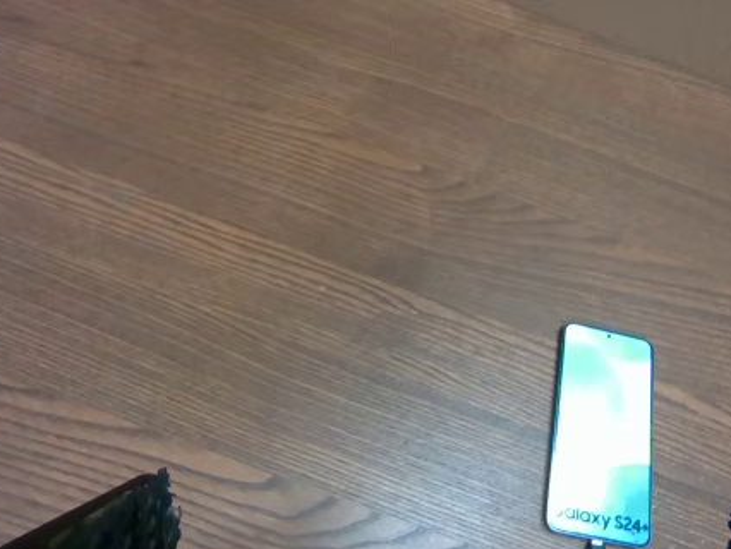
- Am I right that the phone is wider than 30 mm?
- Yes.
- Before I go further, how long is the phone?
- 155 mm.
